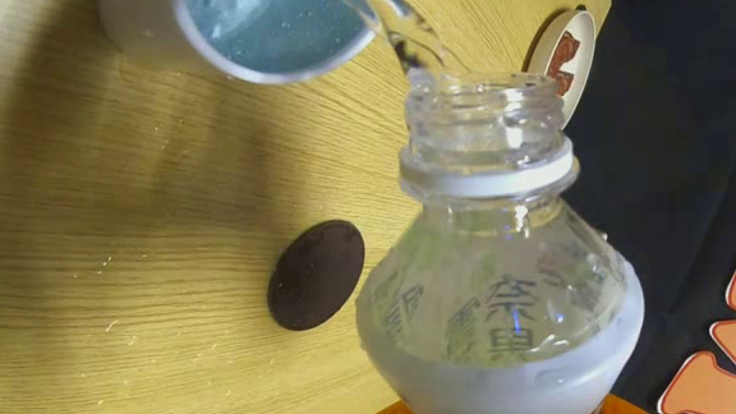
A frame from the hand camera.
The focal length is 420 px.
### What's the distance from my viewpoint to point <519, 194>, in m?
About 0.067 meters

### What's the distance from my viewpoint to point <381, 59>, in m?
About 0.268 meters

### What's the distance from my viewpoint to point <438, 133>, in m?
About 0.072 meters

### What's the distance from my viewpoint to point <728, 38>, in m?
About 0.492 meters

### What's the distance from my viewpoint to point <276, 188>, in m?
About 0.261 meters

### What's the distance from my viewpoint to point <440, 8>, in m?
About 0.277 meters

